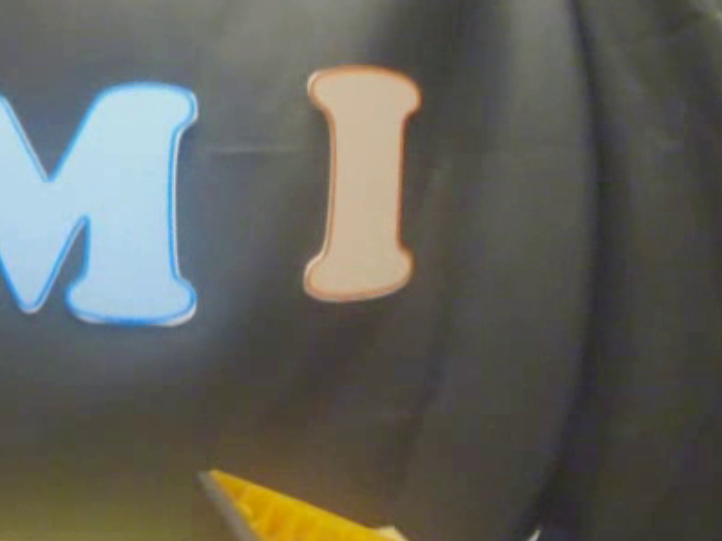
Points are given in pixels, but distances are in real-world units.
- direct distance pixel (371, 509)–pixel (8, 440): 49.6 centimetres.
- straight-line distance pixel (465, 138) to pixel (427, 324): 28.2 centimetres.
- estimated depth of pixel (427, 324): 78.3 centimetres.
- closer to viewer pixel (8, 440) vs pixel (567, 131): Pixel (8, 440).
